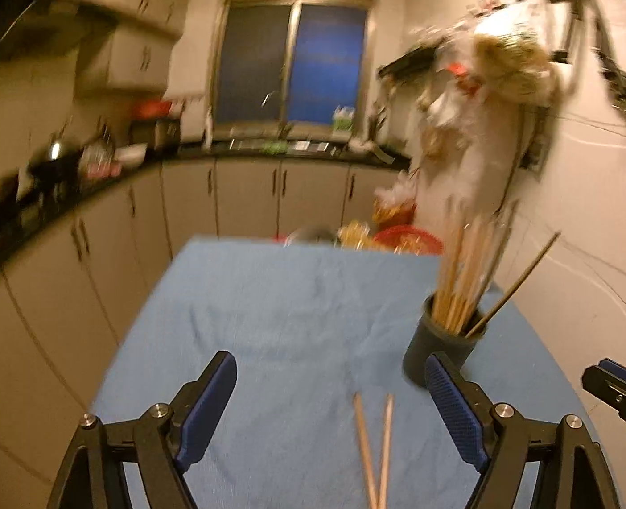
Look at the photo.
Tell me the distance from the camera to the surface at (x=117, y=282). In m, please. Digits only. 1.04
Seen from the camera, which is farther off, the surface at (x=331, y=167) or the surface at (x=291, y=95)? surface at (x=291, y=95)
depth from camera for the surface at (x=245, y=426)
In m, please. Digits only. 0.24
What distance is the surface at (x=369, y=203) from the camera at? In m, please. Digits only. 1.52
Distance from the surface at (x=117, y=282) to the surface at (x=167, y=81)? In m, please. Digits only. 1.53
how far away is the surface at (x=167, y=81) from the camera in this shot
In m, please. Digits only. 1.54
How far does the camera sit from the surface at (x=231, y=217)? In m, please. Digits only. 1.55
